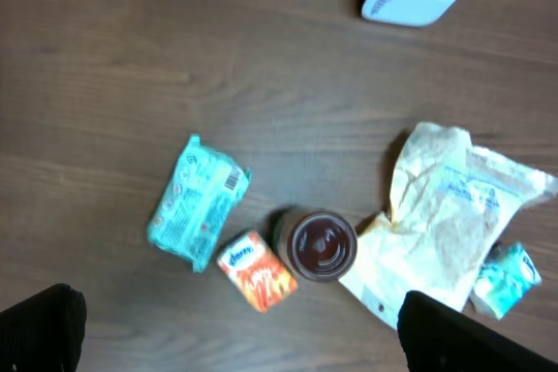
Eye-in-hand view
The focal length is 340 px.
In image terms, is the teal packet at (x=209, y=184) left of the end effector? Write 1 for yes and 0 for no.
1
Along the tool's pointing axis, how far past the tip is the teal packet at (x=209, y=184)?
24.4 centimetres
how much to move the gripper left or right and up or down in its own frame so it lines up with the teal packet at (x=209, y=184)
3.0 centimetres to the left, 7.9 centimetres down
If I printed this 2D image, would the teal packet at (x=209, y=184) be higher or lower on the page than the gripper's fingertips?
higher
